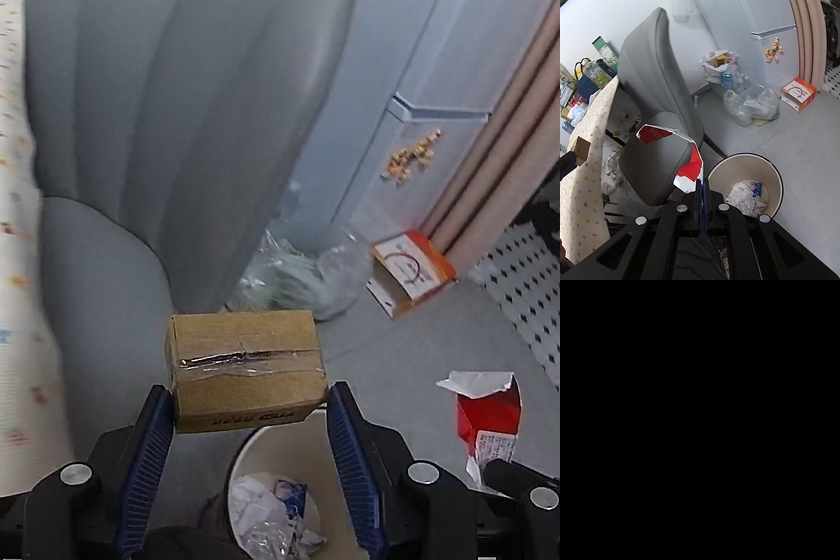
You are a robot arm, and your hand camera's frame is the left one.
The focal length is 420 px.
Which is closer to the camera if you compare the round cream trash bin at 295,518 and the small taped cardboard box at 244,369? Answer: Should be the small taped cardboard box.
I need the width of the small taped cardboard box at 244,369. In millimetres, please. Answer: Somewhere near 46 millimetres.
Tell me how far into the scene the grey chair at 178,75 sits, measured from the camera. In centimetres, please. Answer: I'd say 43.5 centimetres.
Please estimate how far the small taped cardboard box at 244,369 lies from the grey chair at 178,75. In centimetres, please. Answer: I get 41.9 centimetres.
